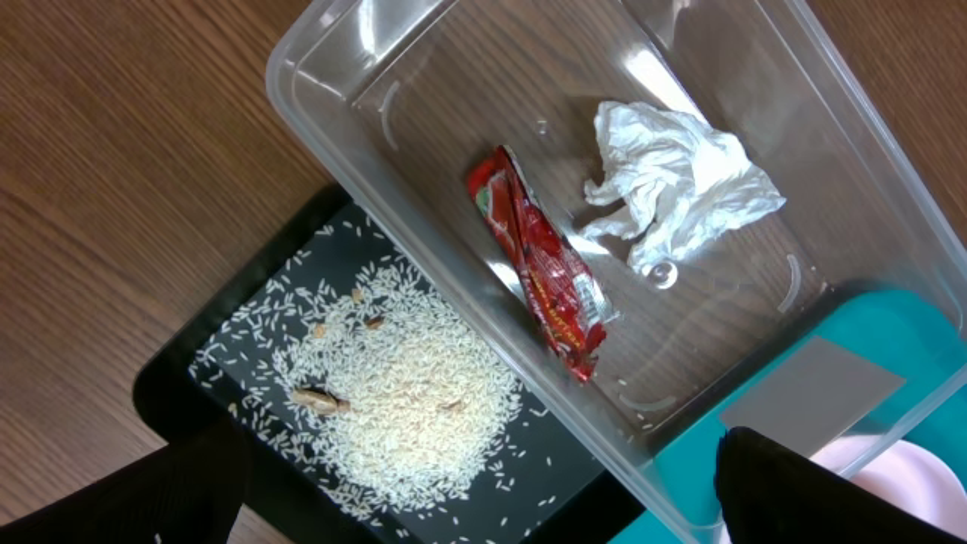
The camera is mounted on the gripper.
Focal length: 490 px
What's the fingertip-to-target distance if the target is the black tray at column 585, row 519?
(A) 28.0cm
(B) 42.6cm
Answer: (A)
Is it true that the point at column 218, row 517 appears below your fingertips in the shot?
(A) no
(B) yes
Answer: (B)
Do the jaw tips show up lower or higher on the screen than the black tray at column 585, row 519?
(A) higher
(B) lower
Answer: (A)
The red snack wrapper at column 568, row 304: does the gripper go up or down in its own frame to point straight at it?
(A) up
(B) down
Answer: (B)
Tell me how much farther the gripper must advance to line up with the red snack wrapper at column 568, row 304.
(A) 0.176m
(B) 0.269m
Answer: (A)
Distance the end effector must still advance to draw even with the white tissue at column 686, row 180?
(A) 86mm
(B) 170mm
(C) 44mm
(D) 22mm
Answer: (B)
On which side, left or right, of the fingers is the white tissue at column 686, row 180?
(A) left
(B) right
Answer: (B)
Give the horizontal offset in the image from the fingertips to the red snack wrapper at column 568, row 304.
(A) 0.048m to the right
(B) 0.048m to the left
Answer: (A)
